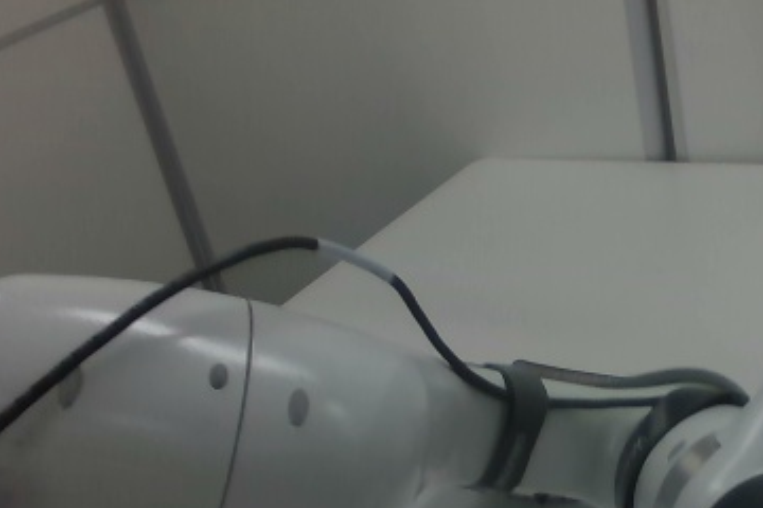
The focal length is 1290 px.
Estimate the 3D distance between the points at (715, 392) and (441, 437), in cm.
15.4
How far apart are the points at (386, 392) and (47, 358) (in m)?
0.128
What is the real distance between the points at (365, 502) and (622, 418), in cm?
19.9
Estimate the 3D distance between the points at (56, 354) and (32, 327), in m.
0.014
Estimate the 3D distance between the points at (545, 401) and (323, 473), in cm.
18.1
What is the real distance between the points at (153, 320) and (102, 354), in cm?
2.4
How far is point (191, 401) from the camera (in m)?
0.483
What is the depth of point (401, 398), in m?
0.528
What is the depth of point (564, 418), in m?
0.663
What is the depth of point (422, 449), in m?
0.548
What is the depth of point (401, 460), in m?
0.528
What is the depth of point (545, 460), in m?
0.666
